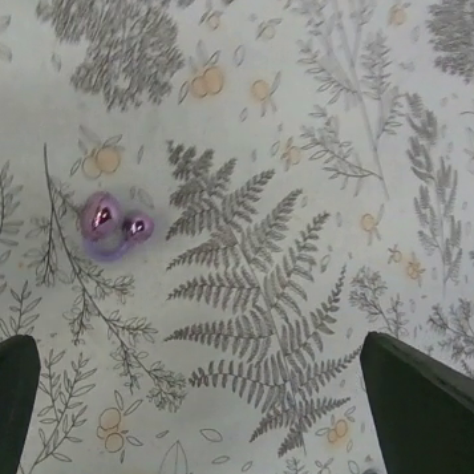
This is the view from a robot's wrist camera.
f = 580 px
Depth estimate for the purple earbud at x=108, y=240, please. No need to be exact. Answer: Roughly 23 centimeters.
